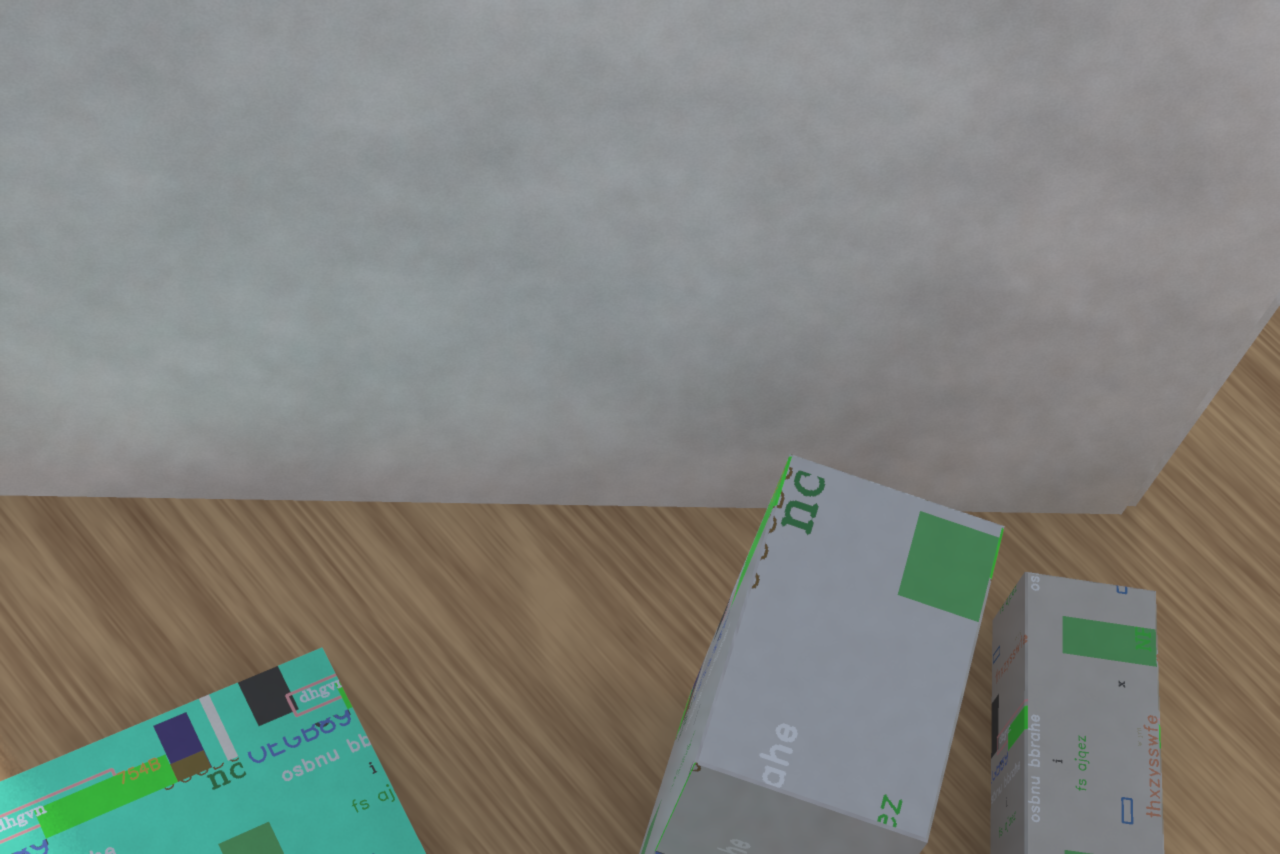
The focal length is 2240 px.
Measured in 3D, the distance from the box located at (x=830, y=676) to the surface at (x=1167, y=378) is 21.9 centimetres.
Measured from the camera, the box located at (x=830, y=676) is 59.4 centimetres away.
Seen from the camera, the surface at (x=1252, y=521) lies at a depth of 84.6 centimetres.
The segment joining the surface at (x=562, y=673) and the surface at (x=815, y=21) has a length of 28.0 centimetres.
